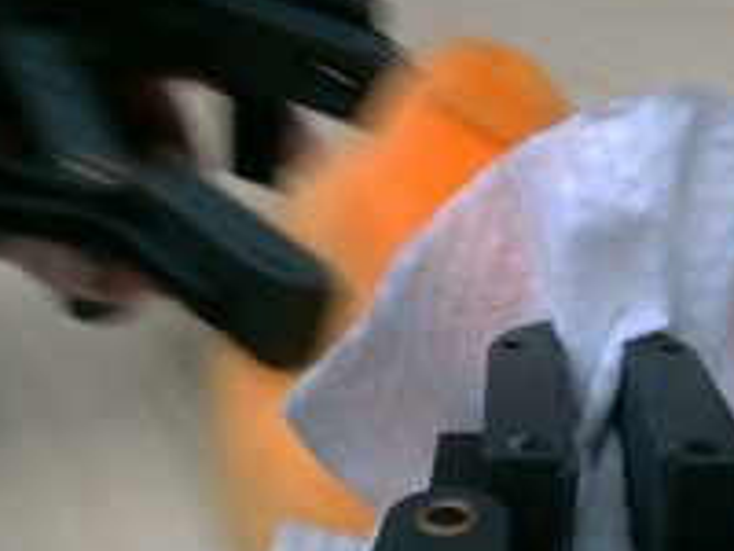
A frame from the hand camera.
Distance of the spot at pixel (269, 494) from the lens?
The scene depth at the spot at pixel (269, 494) is 5.4 inches.
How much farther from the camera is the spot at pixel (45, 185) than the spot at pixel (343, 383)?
From the camera, the spot at pixel (45, 185) is more distant than the spot at pixel (343, 383) by 1.4 inches.
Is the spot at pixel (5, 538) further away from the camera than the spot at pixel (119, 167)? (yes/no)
yes
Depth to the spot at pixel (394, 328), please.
Relative to the camera, the spot at pixel (394, 328) sits at a depth of 4.3 inches.
